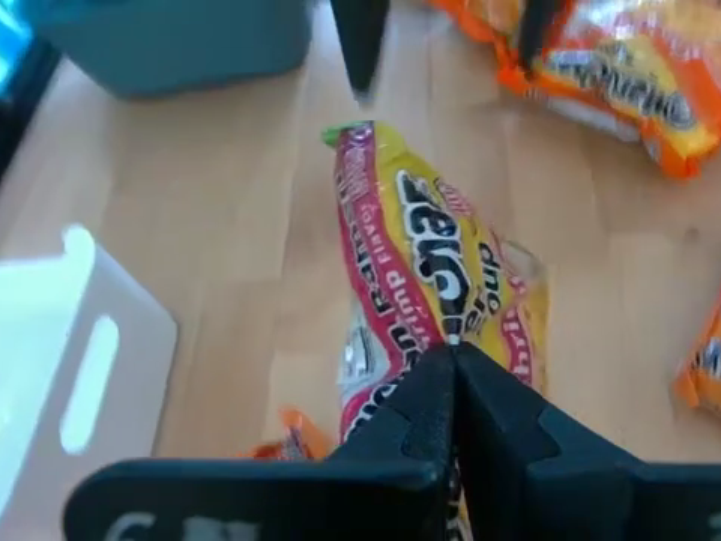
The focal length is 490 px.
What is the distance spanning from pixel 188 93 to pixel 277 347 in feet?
0.814

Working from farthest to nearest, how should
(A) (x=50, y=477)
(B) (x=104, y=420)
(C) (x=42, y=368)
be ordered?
(C) (x=42, y=368), (B) (x=104, y=420), (A) (x=50, y=477)

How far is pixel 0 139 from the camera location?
41.6cm

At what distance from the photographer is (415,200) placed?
0.131 metres

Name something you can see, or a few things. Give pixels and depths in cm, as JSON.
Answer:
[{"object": "green-pink packet", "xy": [434, 338], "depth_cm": 11.1}]

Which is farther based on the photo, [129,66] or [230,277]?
[129,66]

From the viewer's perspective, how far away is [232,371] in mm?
276

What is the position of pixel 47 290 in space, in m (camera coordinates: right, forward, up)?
(-0.160, 0.263, -0.011)

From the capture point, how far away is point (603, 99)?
0.874ft

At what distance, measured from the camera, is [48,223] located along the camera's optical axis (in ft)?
1.215

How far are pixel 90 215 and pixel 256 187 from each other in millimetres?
125

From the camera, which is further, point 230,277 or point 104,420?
point 230,277

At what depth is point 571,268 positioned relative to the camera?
10.09 inches

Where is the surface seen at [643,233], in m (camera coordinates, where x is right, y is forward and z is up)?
(0.156, 0.255, 0.020)

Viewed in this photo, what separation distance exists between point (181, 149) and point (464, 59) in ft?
0.730

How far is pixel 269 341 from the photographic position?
11.01 inches

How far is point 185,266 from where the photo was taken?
1.053 ft

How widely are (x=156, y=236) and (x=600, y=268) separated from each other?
280 mm
